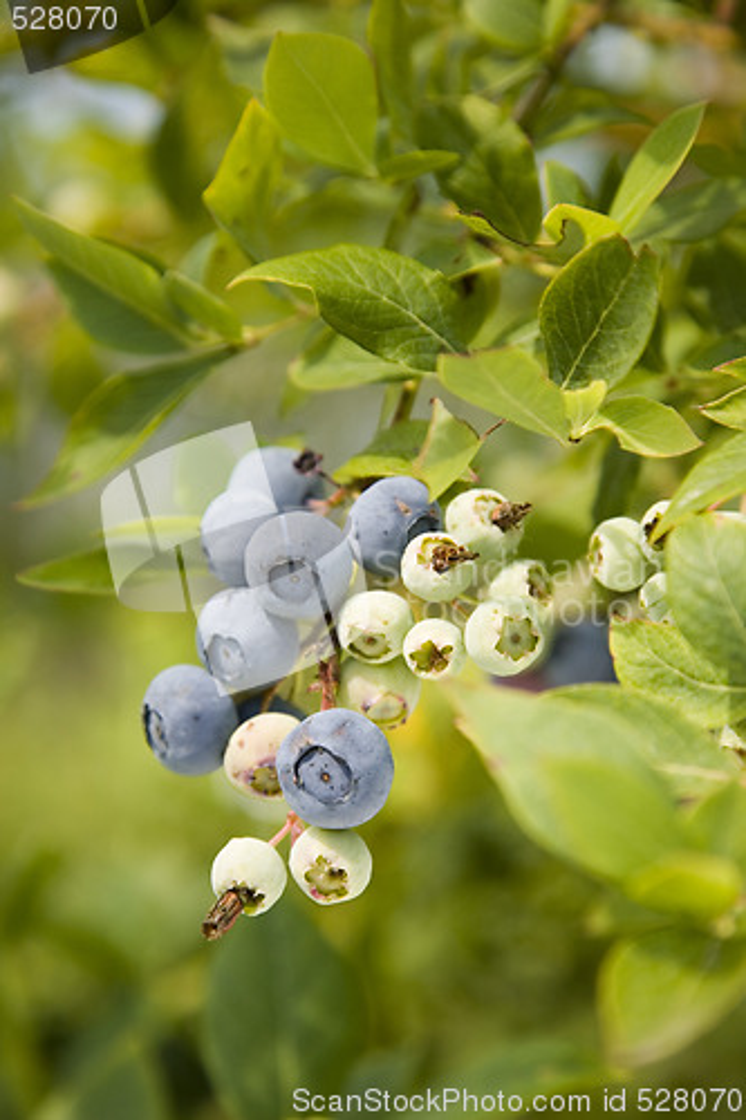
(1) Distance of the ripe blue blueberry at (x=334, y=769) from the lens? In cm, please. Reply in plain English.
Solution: 20.1 centimeters or so.
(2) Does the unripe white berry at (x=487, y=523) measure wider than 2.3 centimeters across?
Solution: No
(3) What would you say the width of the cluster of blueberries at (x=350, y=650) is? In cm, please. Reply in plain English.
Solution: I'd estimate 4.6 centimeters.
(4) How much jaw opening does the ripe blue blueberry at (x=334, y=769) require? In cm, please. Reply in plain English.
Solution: That'd be about 1.5 centimeters.
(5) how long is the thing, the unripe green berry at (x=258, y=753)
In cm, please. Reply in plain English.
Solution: I'd say 1.1 centimeters.
